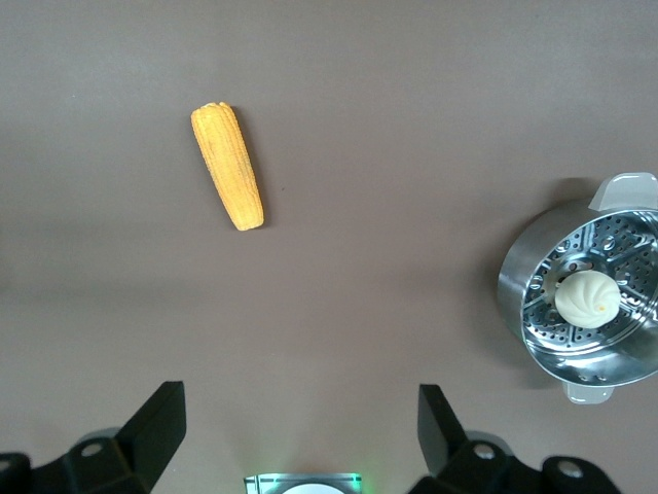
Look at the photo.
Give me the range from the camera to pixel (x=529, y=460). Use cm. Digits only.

65.0

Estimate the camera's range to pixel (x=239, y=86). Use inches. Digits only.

18.9

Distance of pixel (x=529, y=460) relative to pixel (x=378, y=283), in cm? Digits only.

40.9

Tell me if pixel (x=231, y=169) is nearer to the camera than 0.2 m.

nope

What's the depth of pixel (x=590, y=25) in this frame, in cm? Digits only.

45.9

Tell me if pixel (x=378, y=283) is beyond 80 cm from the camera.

nope

